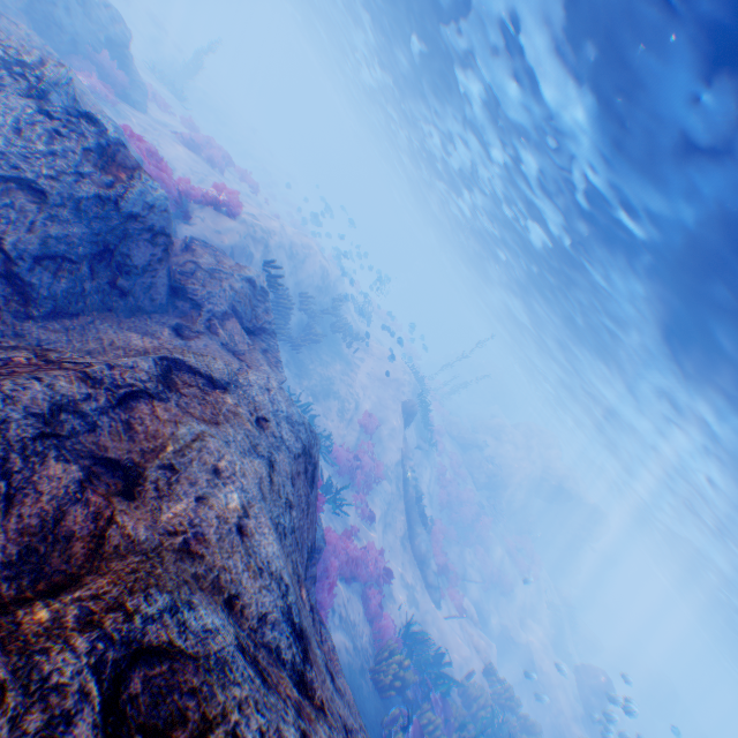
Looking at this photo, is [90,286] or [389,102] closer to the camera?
[90,286]

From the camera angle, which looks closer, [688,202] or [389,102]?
[688,202]

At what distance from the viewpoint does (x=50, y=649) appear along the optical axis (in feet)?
5.08

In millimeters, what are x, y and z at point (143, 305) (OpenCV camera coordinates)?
(-3315, -941, 5426)

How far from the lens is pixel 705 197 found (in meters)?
8.10

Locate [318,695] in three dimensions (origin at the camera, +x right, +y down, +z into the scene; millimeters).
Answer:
(-320, 2087, 2355)

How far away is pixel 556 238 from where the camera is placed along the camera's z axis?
53.5ft

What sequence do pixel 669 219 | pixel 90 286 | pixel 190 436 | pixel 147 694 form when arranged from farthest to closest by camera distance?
pixel 669 219
pixel 90 286
pixel 190 436
pixel 147 694

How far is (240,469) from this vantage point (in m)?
3.29

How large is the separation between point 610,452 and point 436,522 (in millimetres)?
22045

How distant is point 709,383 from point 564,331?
38.8 feet

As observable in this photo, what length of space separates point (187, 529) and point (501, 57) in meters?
15.6

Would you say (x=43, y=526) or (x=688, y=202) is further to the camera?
(x=688, y=202)

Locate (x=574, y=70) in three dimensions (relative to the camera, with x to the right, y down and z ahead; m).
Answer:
(5.22, -7.55, 9.35)

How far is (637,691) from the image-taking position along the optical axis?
37656mm

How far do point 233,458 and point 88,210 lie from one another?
4134 mm

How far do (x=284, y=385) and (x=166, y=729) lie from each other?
13.7 meters

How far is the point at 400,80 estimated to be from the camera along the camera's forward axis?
914 inches

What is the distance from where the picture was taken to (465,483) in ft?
92.1

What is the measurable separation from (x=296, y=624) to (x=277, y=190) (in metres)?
46.4

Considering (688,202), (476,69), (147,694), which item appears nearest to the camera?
(147,694)

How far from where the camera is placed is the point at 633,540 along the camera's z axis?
55.7 metres

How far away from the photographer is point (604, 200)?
1145 centimetres
